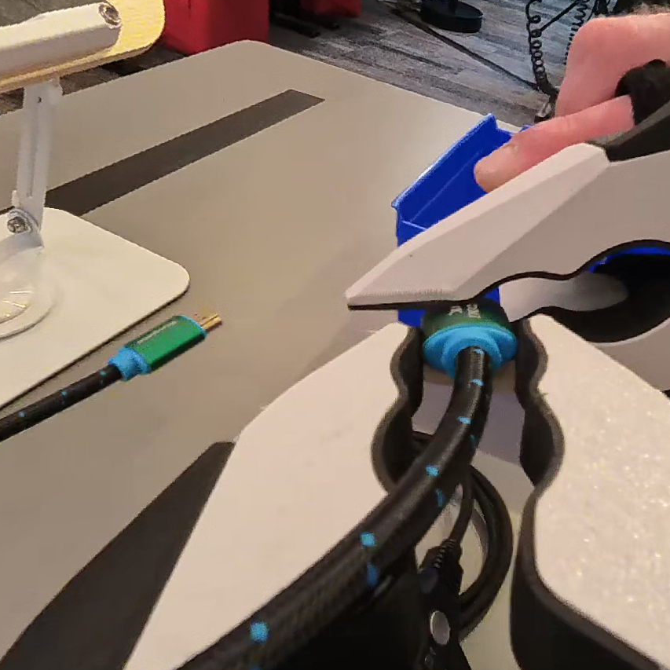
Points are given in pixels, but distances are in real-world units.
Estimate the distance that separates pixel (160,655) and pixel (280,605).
12 millimeters

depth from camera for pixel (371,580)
72 millimeters

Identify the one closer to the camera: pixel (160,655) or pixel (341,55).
pixel (160,655)

